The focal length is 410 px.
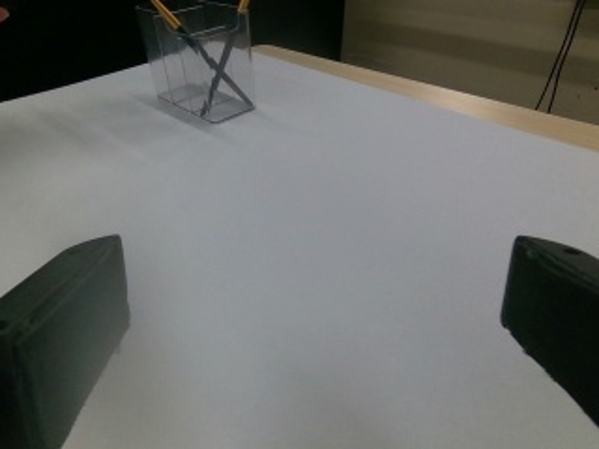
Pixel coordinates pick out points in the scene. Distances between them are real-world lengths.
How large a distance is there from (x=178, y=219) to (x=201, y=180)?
0.175ft

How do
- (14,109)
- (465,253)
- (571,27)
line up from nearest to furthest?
(465,253) → (14,109) → (571,27)

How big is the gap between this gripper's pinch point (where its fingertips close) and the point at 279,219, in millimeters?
175

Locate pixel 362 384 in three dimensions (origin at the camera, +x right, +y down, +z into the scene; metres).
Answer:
(0.028, 0.073, 0.187)

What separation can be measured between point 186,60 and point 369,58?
1.305 m

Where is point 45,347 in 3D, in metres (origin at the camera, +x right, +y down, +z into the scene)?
(-0.039, 0.019, 0.060)

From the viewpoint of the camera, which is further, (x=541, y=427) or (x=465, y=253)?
(x=465, y=253)

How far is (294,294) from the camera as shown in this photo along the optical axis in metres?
0.232

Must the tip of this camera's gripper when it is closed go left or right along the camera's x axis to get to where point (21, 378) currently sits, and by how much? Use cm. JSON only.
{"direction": "left", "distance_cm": 4.3}

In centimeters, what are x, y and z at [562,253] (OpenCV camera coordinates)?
(4.8, 0.5, 7.6)

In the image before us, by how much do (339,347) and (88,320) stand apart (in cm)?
15.0

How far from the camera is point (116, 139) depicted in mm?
399

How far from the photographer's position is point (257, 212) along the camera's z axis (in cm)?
29.6

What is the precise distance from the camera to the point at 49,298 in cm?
6.4

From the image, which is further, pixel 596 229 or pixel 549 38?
pixel 549 38

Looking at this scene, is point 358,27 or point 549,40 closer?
point 549,40

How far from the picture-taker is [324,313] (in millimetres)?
221

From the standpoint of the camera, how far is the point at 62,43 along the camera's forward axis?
0.742 meters

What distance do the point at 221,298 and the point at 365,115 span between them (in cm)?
26.8

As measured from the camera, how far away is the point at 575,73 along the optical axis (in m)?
1.241

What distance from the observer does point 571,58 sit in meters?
1.227

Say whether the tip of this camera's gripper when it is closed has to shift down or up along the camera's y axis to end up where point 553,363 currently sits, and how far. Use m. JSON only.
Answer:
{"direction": "down", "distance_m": 0.019}

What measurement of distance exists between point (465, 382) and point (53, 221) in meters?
0.290

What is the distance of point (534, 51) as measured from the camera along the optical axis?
4.121 ft

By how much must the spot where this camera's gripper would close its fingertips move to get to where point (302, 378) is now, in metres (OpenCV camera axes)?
(-0.002, 0.066, 0.078)

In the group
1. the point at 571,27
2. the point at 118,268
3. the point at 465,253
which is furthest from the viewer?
the point at 571,27

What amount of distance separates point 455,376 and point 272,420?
85mm
